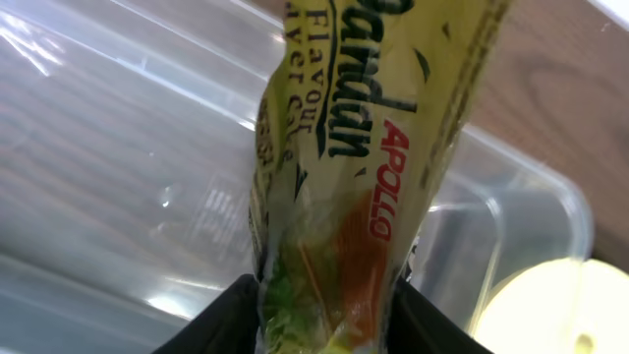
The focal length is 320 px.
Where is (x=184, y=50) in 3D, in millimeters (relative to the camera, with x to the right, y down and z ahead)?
(-81, -78, 194)

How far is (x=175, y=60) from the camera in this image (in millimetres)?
192

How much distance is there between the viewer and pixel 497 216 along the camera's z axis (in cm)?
23.0

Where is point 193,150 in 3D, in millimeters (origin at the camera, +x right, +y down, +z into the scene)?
(-73, -16, 188)

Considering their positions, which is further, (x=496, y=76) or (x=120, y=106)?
(x=496, y=76)

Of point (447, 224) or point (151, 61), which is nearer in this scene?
point (151, 61)

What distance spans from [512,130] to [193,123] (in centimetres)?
23.4

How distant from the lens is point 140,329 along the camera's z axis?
171 mm

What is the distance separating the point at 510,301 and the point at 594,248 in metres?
0.100

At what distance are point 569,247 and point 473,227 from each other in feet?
0.284

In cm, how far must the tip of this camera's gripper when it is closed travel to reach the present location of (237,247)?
10.2

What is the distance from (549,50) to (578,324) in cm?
21.8

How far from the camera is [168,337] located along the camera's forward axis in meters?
0.174

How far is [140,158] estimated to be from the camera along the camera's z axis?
7.11 inches

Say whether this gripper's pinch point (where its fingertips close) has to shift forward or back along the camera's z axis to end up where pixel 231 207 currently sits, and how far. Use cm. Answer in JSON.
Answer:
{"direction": "forward", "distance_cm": 9.3}

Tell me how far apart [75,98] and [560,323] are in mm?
346

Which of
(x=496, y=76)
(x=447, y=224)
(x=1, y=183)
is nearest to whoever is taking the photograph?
(x=1, y=183)

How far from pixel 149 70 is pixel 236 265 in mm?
126

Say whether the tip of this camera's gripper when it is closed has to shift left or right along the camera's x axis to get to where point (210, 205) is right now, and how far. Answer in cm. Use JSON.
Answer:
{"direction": "left", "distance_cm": 6.1}

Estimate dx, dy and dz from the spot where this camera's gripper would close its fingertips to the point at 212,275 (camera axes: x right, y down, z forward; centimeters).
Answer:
(-5.8, 2.2, 8.7)

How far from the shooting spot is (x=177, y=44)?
7.62 inches

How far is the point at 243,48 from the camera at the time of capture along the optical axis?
20.3cm

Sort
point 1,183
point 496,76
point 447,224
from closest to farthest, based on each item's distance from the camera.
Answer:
1. point 1,183
2. point 447,224
3. point 496,76

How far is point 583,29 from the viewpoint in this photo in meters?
0.278

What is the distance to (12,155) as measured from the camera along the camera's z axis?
167 millimetres

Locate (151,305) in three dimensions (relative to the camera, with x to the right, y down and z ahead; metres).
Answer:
(-0.090, 0.070, 0.174)

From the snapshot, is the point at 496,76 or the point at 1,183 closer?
the point at 1,183
